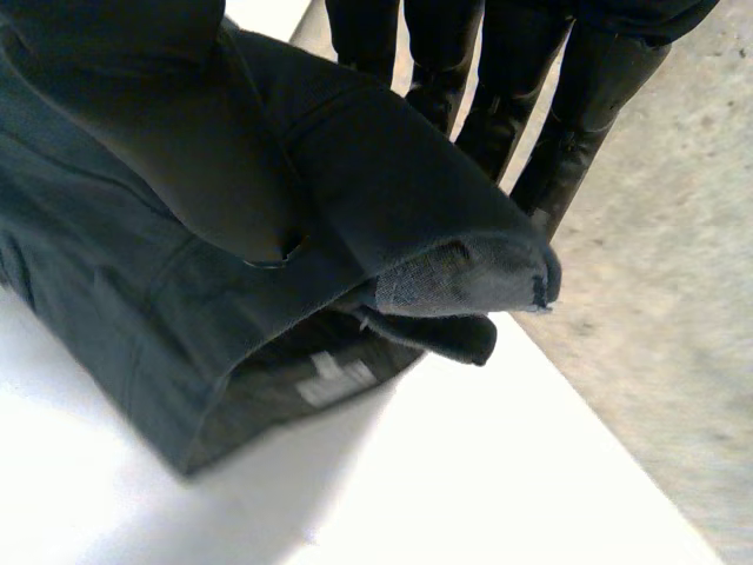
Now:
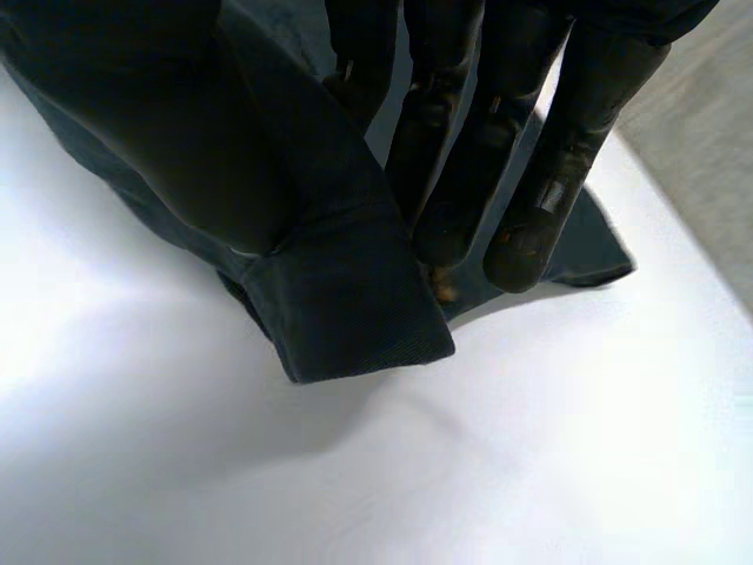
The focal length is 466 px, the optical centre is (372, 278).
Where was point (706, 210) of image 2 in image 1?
[536, 316]
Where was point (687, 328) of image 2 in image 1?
[535, 422]
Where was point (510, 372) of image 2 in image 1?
[393, 497]
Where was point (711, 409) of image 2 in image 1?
[562, 491]
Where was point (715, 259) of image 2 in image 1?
[550, 355]
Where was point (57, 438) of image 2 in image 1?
out of view
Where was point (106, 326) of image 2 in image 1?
[21, 539]
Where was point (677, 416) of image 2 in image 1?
[535, 504]
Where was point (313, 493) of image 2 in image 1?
out of view
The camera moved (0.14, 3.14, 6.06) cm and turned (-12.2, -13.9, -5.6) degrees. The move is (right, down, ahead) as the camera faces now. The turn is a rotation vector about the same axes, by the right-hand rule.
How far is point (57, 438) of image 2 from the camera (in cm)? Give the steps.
Match in image 1: out of view, so can't triangulate
Depth by eye: about 15.2 cm
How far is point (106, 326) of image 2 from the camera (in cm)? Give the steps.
Match in image 1: (21, 539)
Lens distortion: small
Without the rotation = (21, 539) rotated by (12.2, 13.9, 5.6) degrees = (178, 374)
Disparity in x = 178 - 106 = 72 px
Pixels from centre = 178 - 372 = -194 px
Depth = (focal length * move right - pixels from centre * move ahead) / disparity = (466 * 0.14 - (-194) * 6.06) / 72 = (65.24 - (-1175.64)) / 72 = 1240.88 / 72 = 17.2 cm
